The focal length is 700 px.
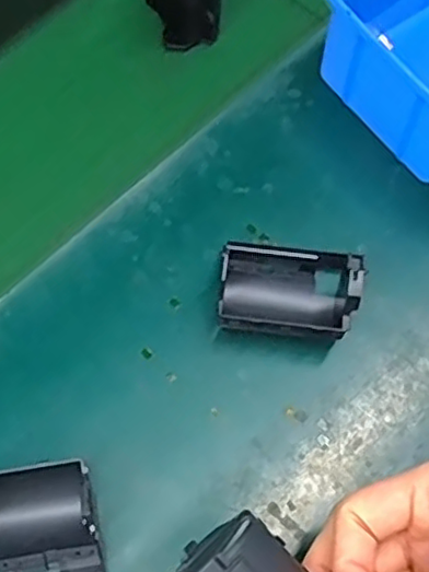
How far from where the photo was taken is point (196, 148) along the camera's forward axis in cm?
41.3

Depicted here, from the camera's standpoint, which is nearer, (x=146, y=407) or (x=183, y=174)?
(x=146, y=407)

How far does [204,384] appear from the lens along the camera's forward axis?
351 millimetres

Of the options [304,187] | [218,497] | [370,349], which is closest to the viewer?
[218,497]

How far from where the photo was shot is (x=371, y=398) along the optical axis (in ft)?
1.152

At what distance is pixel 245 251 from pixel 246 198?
1.56 inches

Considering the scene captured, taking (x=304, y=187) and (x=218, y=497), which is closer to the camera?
(x=218, y=497)

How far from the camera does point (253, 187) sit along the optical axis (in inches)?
15.91

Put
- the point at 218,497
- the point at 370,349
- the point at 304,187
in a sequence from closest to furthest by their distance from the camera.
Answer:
1. the point at 218,497
2. the point at 370,349
3. the point at 304,187

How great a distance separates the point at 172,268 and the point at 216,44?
16.5cm

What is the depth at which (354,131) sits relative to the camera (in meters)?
0.426

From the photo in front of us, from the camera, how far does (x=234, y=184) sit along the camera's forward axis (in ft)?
1.330

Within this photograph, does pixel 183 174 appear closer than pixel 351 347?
No

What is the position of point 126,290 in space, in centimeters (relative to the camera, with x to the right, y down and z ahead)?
(-4.7, 0.3, 37.2)

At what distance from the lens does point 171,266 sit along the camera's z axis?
381mm

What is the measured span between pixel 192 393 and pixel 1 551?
0.117 meters

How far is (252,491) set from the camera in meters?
0.329

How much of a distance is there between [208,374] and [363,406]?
0.264 feet

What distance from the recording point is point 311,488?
33.0 centimetres

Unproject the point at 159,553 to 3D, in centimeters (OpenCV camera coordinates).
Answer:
(-2.6, 12.5, 31.6)

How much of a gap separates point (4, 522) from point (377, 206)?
0.851 ft

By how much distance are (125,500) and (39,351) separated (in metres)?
0.089

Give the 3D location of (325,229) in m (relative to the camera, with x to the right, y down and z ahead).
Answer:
(0.062, -0.031, 0.394)
